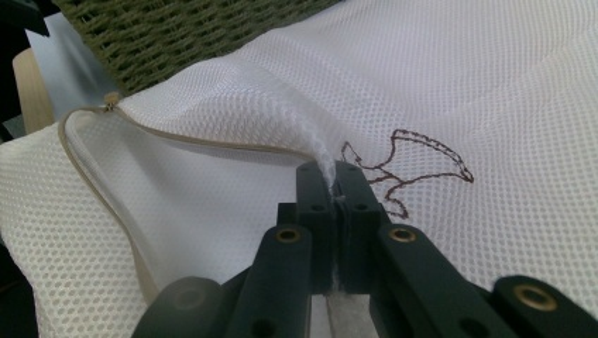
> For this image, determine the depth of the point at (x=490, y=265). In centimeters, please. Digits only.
14.4
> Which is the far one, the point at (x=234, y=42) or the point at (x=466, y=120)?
point at (x=234, y=42)
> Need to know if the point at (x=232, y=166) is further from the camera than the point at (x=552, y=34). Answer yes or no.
No.
